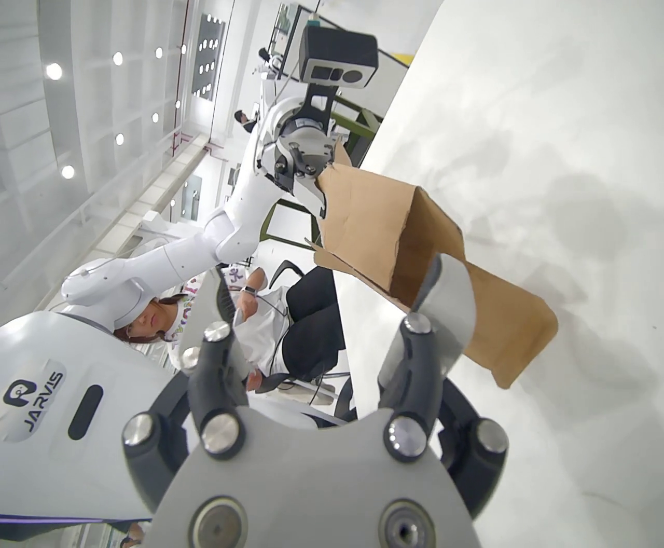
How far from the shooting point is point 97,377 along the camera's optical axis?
324mm

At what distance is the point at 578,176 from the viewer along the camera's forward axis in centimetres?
18.8

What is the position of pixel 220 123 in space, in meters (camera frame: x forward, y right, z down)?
(6.040, -2.619, -3.357)

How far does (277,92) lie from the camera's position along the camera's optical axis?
1.074ft

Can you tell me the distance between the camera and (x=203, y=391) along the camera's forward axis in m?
0.066

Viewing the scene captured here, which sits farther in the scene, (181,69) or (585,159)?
(181,69)

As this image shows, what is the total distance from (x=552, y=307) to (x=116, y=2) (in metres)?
6.341

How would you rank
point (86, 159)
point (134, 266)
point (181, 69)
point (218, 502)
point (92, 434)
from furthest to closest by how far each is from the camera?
point (181, 69) > point (86, 159) > point (134, 266) > point (92, 434) > point (218, 502)

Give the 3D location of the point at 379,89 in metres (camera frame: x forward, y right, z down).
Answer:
(1.250, 0.276, -0.872)

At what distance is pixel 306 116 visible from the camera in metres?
0.295

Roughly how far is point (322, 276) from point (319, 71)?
780 millimetres

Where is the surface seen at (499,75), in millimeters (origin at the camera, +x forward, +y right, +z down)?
(276, 208, -218)

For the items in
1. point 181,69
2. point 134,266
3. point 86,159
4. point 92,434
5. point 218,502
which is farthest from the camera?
point 181,69

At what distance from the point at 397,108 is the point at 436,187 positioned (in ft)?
0.838

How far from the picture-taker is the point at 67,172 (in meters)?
3.719

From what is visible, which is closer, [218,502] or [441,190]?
[218,502]

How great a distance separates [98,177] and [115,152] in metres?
0.603

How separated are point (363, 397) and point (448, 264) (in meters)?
0.403

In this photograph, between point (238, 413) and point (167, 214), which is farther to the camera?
point (167, 214)

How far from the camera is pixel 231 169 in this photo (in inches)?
244.30

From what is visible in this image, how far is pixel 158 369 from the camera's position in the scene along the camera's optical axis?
412mm

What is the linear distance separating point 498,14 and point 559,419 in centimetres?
45.7

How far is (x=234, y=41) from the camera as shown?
5141 millimetres
